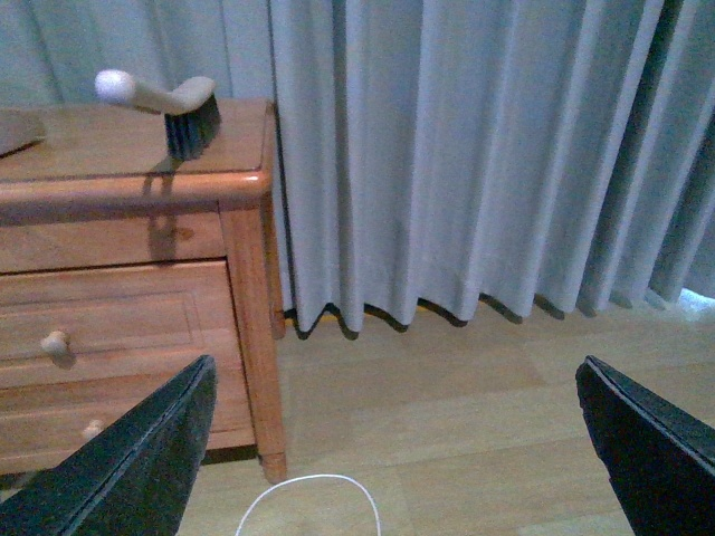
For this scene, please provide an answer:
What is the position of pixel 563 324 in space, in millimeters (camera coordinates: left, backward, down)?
(-535, -1151, 134)

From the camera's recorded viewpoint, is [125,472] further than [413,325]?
No

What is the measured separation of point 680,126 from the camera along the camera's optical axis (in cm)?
87.1

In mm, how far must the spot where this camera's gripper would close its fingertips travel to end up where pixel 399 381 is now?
897

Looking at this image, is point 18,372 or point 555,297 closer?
point 18,372

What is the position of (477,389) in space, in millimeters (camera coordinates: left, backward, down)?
(-256, -949, 249)

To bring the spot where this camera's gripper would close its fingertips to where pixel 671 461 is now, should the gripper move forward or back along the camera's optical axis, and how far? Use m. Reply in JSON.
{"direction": "back", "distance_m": 0.027}

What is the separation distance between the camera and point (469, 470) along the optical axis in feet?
2.533

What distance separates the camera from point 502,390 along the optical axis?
3.106ft

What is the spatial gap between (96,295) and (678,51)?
0.965m

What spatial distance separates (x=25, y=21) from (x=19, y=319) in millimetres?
470

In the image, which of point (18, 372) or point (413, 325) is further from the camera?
point (413, 325)

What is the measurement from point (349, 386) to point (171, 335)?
0.514 m

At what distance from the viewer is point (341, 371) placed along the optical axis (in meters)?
0.996

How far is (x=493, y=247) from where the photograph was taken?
3.290 ft

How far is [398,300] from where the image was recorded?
3.297ft

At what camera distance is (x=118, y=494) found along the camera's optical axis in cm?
6.7

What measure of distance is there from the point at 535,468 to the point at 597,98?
2.231 ft

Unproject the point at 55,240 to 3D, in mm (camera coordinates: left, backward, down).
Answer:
(297, -433, -32)

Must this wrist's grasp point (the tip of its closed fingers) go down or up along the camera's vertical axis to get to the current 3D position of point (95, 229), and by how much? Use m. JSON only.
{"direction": "up", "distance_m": 0.065}

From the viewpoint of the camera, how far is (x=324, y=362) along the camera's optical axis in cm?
102.2

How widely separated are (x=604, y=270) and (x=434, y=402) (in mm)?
501

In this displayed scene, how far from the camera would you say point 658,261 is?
1.102 meters

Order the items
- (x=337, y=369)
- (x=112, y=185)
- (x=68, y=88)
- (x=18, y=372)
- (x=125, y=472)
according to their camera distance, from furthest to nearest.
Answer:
1. (x=337, y=369)
2. (x=68, y=88)
3. (x=18, y=372)
4. (x=112, y=185)
5. (x=125, y=472)

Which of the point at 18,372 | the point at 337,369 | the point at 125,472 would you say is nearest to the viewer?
the point at 125,472

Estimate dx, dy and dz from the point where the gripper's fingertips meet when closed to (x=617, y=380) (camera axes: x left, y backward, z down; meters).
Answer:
(-0.044, 0.012, -0.001)

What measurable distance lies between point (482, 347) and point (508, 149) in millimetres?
469
